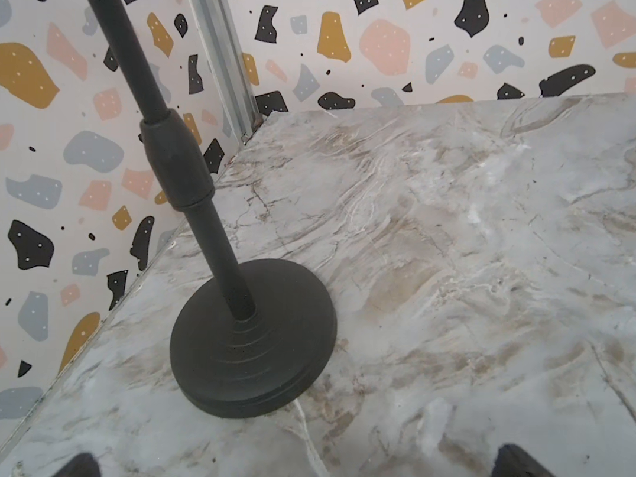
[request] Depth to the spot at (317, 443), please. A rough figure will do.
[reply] I'd say 0.21 metres.
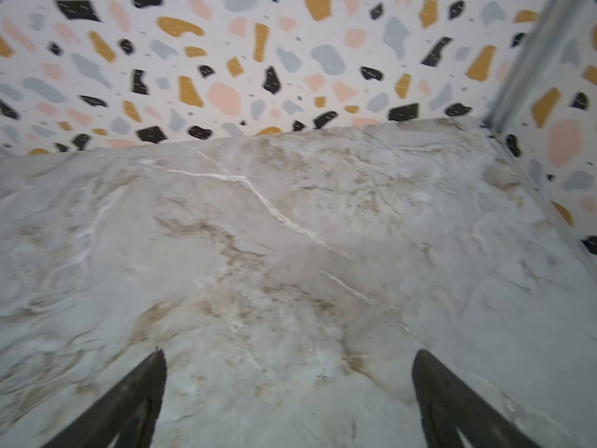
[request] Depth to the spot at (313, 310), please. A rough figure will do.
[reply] I'd say 0.28 metres.
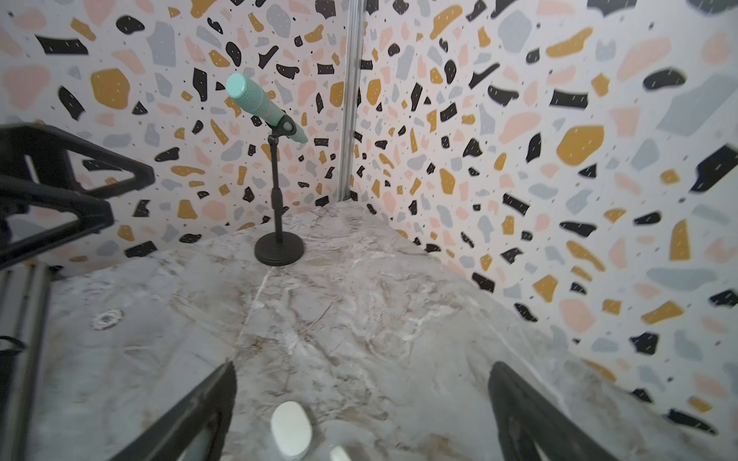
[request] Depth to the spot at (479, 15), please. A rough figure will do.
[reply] I'd say 0.49 metres.
